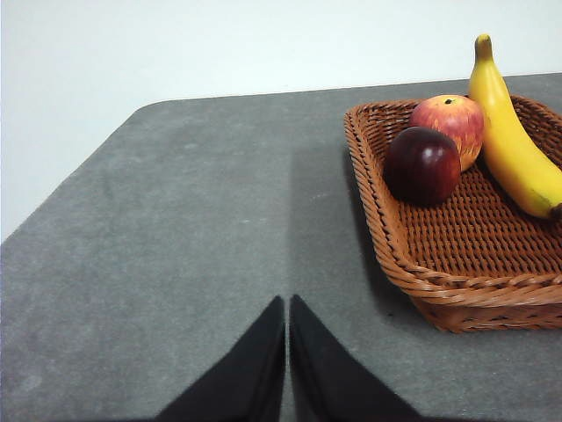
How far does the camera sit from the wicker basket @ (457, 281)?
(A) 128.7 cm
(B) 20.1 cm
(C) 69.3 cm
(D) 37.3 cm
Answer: (B) 20.1 cm
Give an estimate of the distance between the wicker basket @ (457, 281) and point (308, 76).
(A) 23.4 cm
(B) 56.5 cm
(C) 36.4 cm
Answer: (B) 56.5 cm
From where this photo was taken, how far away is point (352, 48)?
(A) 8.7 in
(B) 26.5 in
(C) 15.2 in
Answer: (B) 26.5 in
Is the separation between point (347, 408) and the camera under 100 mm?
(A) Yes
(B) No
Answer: (A) Yes
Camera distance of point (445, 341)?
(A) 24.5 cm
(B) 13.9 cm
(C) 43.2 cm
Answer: (A) 24.5 cm
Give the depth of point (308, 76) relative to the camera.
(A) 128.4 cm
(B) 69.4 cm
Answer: (B) 69.4 cm
